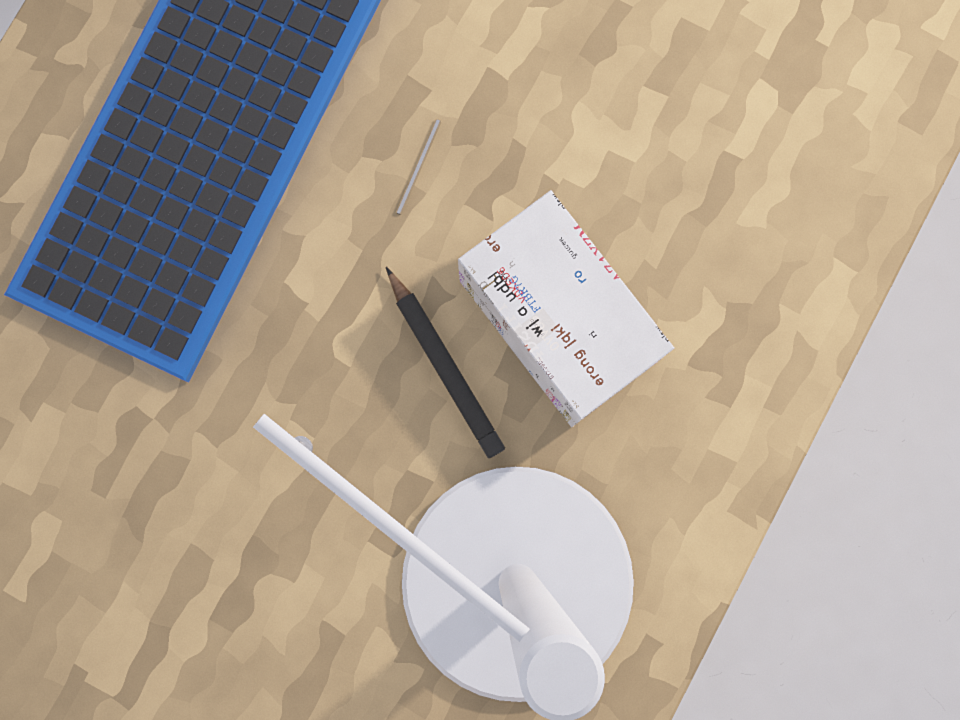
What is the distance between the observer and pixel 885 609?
152.2cm

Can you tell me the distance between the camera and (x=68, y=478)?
0.773m

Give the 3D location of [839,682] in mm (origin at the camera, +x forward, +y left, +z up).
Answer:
(1511, -449, -402)

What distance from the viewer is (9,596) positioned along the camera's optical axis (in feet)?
2.506

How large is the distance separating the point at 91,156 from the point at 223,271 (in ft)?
0.379

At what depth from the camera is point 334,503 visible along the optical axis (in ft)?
2.528

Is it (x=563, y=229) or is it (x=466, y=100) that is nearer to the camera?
(x=563, y=229)

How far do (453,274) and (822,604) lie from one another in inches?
36.76

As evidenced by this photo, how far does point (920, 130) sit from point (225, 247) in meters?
0.461

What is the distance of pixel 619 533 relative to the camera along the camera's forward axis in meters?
0.756

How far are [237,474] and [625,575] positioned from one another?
253 millimetres

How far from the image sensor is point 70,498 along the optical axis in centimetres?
77.1

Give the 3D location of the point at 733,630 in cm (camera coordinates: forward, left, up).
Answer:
(151.9, -31.8, -33.9)

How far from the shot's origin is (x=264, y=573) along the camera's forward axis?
2.511 ft

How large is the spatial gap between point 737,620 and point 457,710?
84.3 cm

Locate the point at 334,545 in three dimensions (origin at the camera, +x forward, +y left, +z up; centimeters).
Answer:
(76.7, 9.2, -11.8)

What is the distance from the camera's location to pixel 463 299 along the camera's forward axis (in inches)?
30.95

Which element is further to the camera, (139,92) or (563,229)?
(139,92)

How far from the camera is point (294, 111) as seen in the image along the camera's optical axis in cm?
78.4

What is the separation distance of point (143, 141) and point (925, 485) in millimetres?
1131
